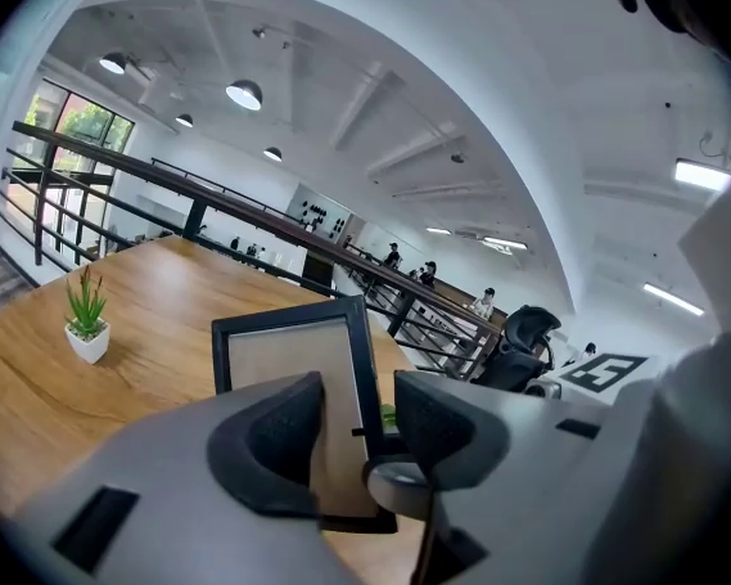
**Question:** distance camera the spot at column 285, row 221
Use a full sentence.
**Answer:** Seen from the camera, the spot at column 285, row 221 lies at a depth of 0.81 m.

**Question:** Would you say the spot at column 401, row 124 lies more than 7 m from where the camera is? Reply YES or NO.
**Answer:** NO.

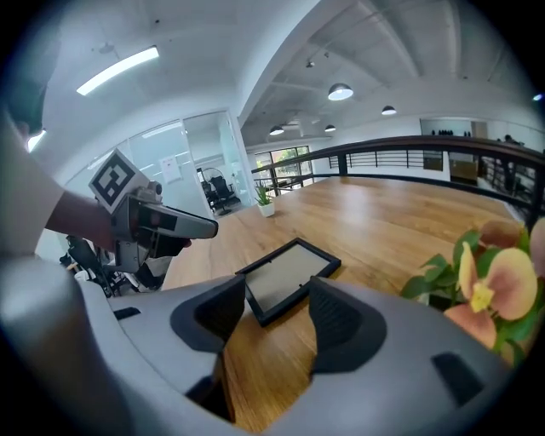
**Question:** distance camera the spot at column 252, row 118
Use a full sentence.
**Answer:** Seen from the camera, the spot at column 252, row 118 lies at a depth of 3.90 m.

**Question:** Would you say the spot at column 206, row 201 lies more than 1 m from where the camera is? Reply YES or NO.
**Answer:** YES.

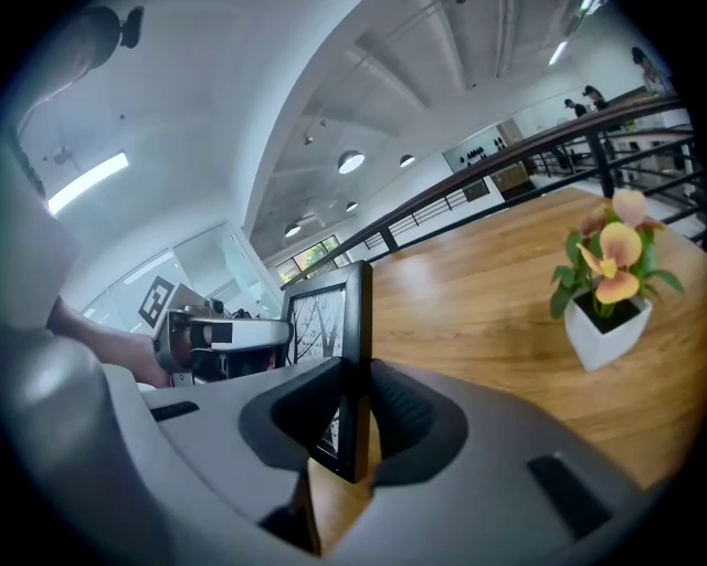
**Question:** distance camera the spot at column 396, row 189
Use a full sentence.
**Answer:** Seen from the camera, the spot at column 396, row 189 lies at a depth of 5.52 m.

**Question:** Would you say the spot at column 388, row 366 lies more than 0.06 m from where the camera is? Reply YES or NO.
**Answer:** YES.

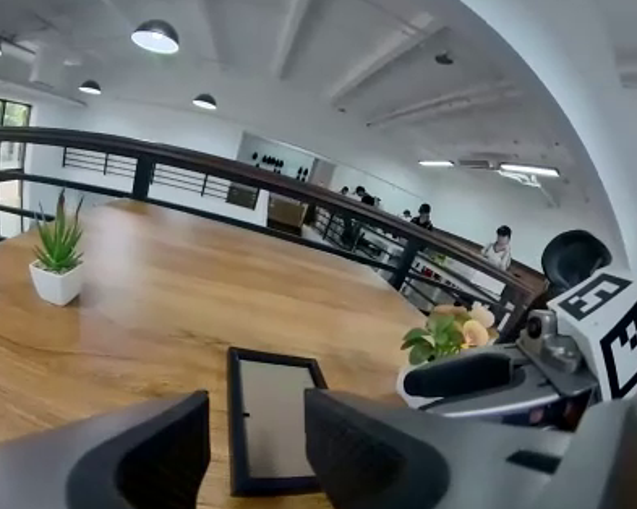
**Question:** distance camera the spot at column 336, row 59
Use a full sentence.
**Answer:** Seen from the camera, the spot at column 336, row 59 lies at a depth of 3.74 m.

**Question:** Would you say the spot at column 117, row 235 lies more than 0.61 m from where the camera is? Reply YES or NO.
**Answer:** NO.

